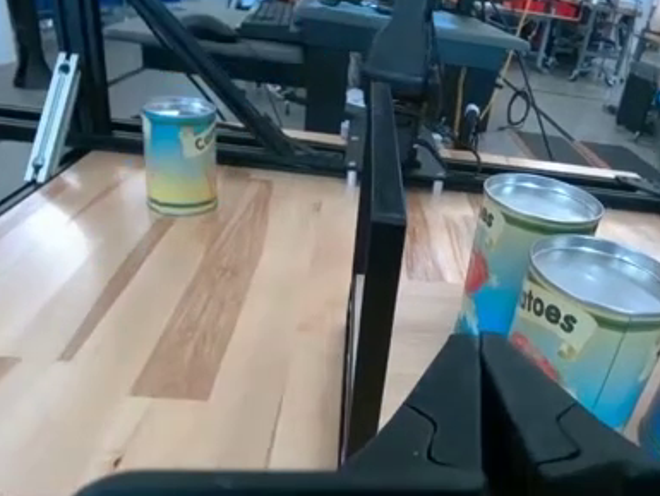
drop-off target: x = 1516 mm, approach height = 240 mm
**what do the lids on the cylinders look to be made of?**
They look like shiny silver metal.

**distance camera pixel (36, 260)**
48.6cm

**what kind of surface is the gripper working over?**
It's a light wood tabletop with some darker brown planks.

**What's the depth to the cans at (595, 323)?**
20.7cm

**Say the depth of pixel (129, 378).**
36.8cm

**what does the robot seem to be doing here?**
Picking up or sorting food cans

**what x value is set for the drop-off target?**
The drop-off target x is 1516 mm.

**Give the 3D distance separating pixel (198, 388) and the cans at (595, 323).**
25.0cm

